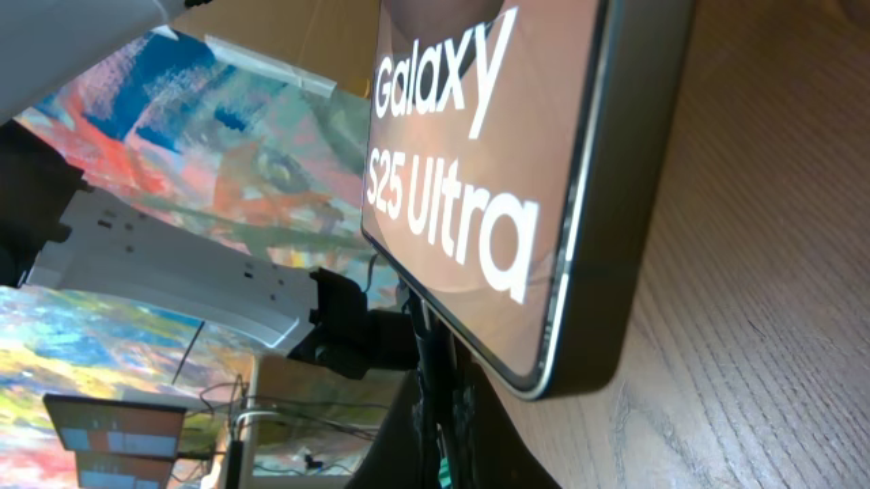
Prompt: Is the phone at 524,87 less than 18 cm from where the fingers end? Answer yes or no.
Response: yes

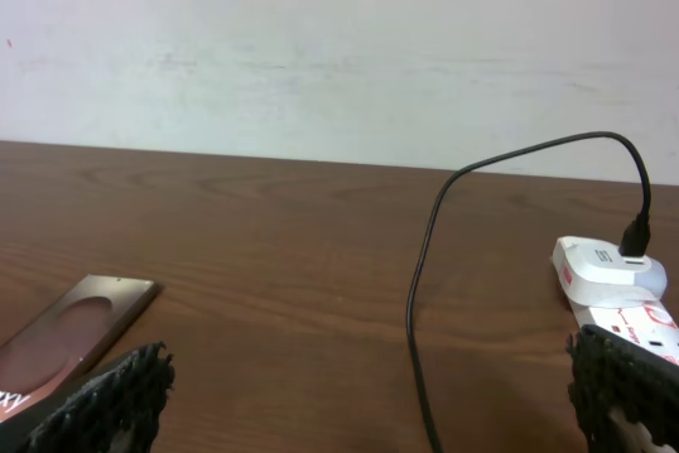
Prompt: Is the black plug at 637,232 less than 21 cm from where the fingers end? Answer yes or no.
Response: no

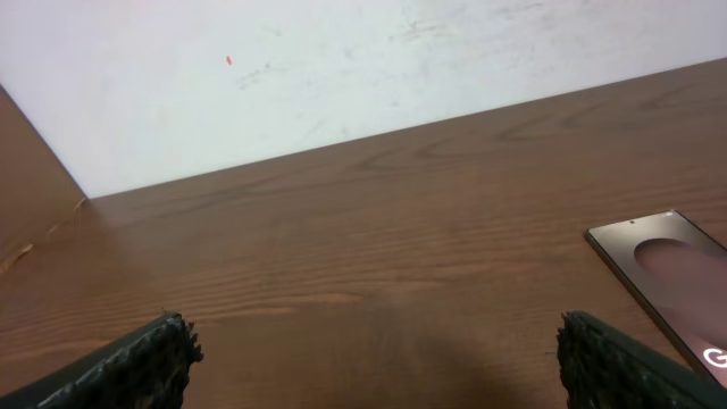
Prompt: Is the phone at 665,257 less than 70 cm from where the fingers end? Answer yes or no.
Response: yes

